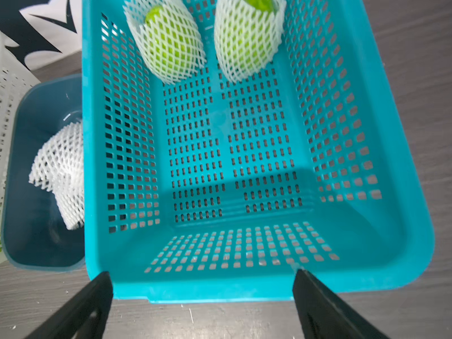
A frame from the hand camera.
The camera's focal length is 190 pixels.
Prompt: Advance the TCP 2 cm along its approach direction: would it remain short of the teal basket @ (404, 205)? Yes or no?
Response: Yes

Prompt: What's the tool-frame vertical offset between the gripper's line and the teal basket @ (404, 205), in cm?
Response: 1.7 cm up

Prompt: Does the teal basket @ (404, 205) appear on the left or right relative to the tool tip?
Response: Right

